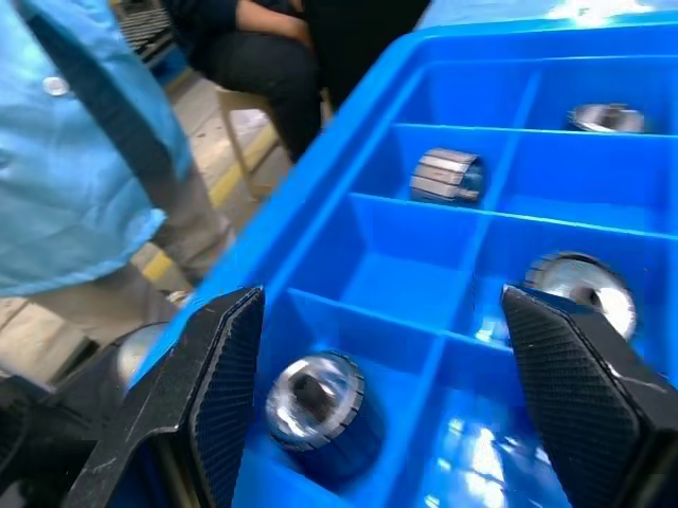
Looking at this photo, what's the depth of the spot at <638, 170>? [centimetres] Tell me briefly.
Along the camera's viewing axis, the spot at <638, 170> is 15.2 centimetres out.

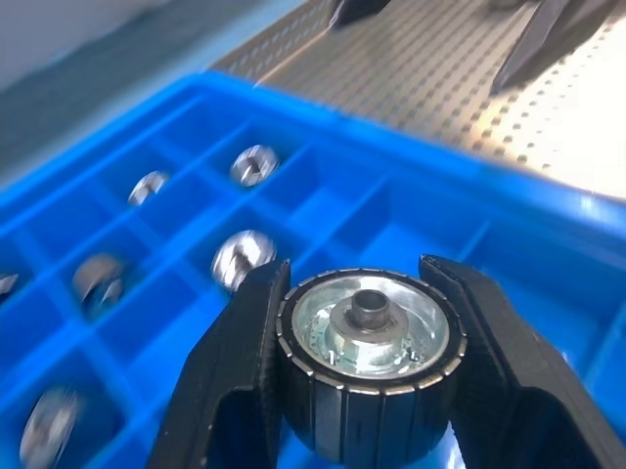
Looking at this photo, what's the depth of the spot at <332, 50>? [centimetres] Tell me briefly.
Along the camera's viewing axis, the spot at <332, 50> is 40.4 centimetres out.

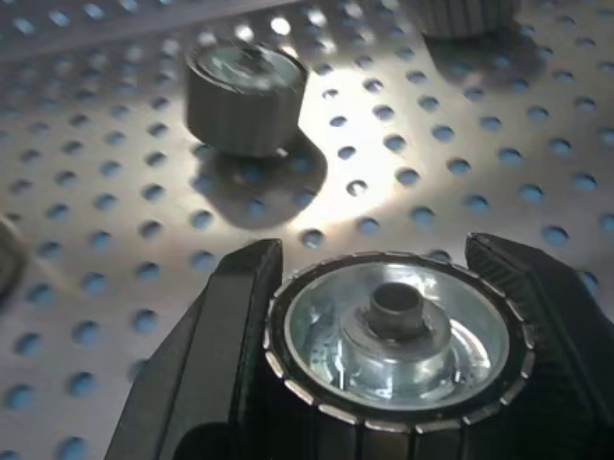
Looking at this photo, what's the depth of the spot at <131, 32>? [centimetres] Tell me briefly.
Along the camera's viewing axis, the spot at <131, 32> is 22.1 centimetres out.

